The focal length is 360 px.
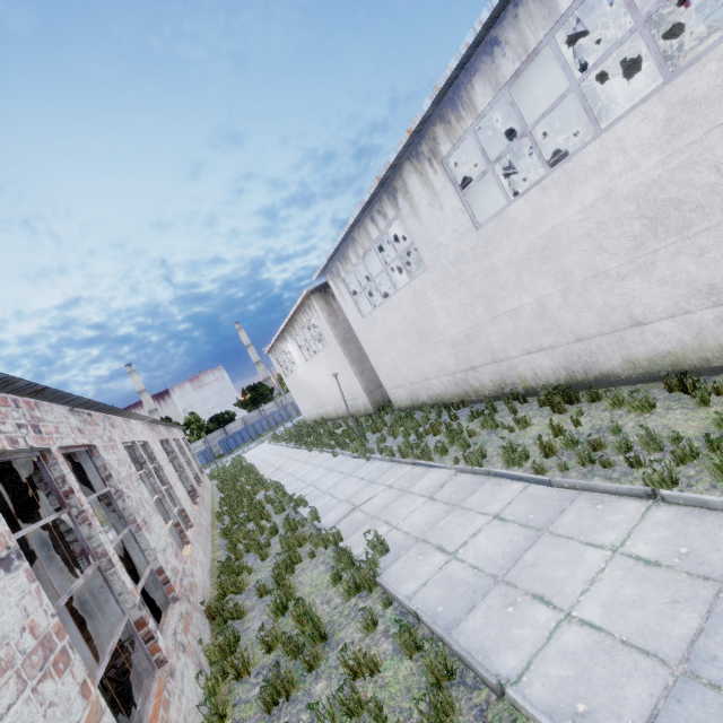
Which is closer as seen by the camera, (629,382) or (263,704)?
(263,704)

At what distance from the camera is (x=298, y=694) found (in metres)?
4.62

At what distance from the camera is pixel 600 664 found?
3.22m

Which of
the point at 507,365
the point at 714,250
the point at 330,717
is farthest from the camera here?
the point at 507,365

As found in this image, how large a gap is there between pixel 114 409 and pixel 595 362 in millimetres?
11242

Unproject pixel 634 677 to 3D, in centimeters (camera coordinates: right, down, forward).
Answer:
(228, 263, 302)

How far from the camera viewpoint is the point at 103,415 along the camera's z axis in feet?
26.2

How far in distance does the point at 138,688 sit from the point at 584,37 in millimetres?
18945

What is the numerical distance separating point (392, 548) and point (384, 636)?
76.7 inches

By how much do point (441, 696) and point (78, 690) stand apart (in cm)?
325

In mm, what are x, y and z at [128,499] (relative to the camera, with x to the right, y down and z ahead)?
(-4237, 2514, 6566)

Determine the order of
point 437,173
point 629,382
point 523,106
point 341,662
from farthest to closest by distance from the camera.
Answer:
point 523,106
point 437,173
point 629,382
point 341,662

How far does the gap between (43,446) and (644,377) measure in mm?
10597

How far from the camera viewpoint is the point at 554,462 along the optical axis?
22.0ft

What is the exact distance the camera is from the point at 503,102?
451 inches

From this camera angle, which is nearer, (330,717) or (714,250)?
(330,717)

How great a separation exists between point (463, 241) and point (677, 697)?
9.48m

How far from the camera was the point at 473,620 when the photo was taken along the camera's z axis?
14.2 feet

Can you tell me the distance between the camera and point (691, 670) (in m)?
2.87

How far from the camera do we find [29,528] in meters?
3.59

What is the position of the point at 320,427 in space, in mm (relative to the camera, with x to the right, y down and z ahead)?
(-3053, 4893, 26766)

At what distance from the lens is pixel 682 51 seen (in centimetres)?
1479
